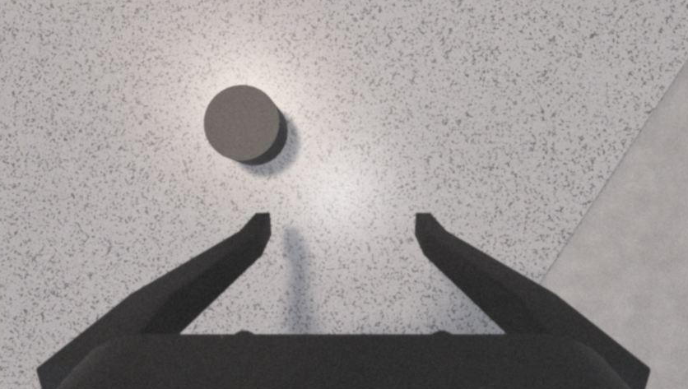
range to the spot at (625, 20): 19.0 cm.
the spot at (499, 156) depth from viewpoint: 19.0 cm.
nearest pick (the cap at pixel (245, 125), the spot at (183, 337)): The spot at (183, 337).
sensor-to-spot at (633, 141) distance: 18.8 cm.
